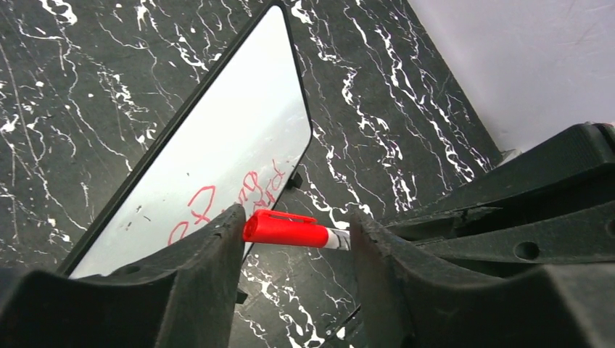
1. Tell me if the whiteboard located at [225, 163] is further right than the fingers.
A: No
B: Yes
A
2. The whiteboard — how far ahead of the fingertips along the approach axis?
A: 6 cm
B: 4 cm
C: 10 cm
D: 3 cm
C
3. How far left/right must the TCP travel to sit in line with the marker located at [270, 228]? A rough figure will do.
left by 1 cm
